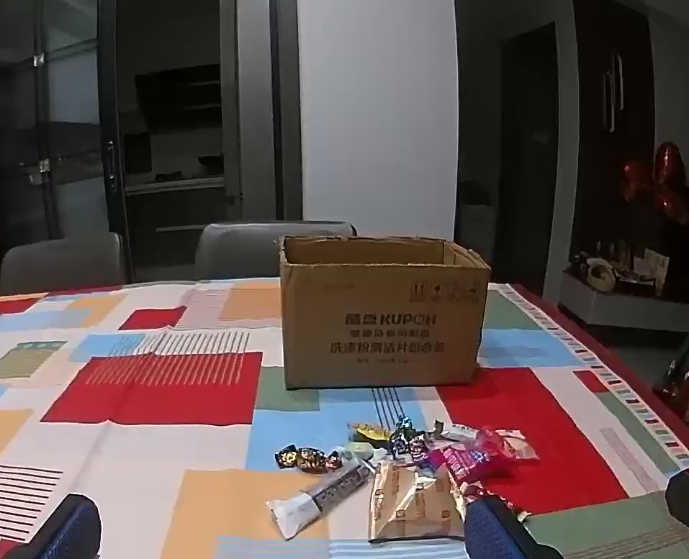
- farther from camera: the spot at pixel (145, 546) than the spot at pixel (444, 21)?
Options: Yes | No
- No
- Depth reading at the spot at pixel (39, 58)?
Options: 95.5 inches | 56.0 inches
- 56.0 inches
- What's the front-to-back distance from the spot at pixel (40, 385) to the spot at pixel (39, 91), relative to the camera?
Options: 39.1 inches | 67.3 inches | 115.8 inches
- 39.1 inches
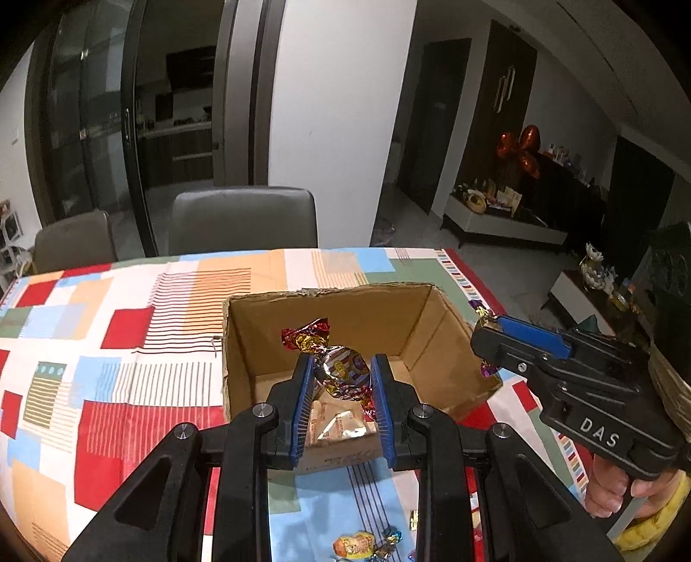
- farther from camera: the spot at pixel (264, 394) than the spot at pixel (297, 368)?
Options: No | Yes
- Yes
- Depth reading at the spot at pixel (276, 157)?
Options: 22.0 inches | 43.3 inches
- 43.3 inches
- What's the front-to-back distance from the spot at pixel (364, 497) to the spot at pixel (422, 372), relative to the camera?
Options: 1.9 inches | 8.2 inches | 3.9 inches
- 3.9 inches
